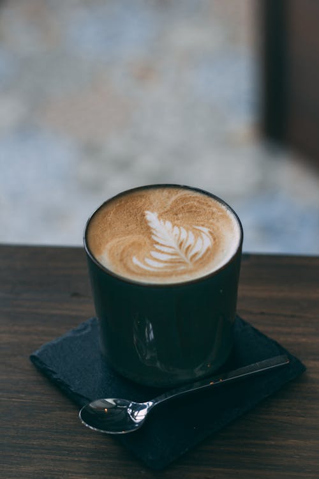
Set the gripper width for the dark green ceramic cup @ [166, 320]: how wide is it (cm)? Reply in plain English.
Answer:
About 6.8 centimetres across.
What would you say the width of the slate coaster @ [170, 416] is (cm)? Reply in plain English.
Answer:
It's about 8.8 centimetres across.
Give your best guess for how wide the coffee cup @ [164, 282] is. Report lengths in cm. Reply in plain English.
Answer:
About 7.4 centimetres across.
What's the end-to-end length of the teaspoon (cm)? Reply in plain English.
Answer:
It measures roughly 10.8 centimetres.
